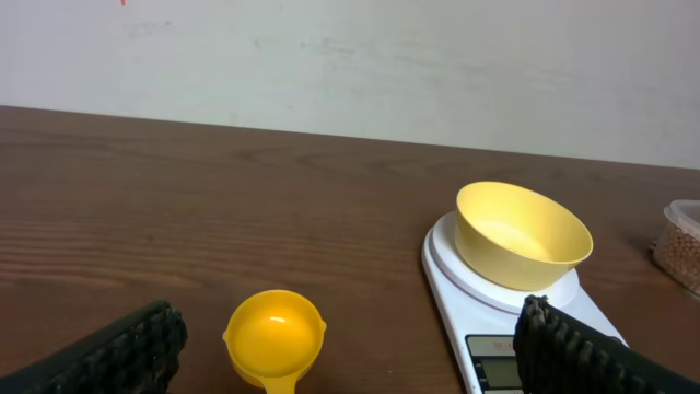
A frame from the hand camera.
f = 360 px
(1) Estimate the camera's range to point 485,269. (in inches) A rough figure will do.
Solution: 12in.
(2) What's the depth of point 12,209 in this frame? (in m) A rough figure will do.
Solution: 0.34m.
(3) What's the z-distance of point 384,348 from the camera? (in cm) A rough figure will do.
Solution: 27cm.
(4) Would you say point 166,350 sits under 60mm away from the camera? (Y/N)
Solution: N.
